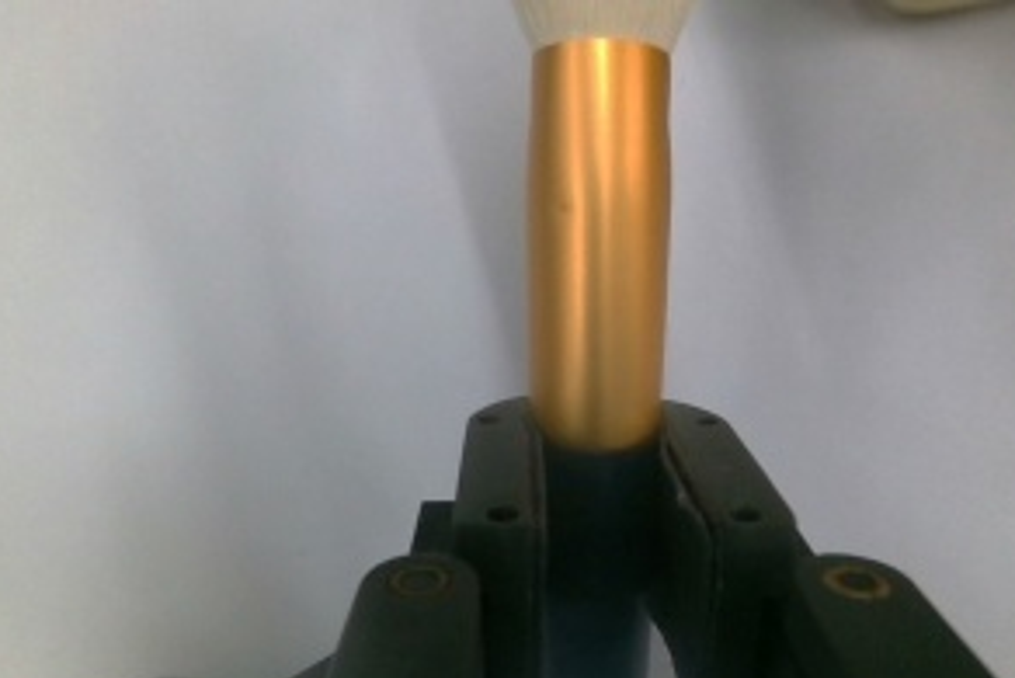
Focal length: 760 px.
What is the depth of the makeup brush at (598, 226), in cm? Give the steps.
Real span ≈ 1.4 cm
Endpoints: (530, 226), (669, 226)
Apparent span = 669 - 530 = 139 px
Depth = focal length · real span / apparent span = 760 · 1.4 / 139 = 7.7 cm
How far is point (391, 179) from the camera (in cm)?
14.8
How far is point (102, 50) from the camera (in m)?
0.154
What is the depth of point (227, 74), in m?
0.152
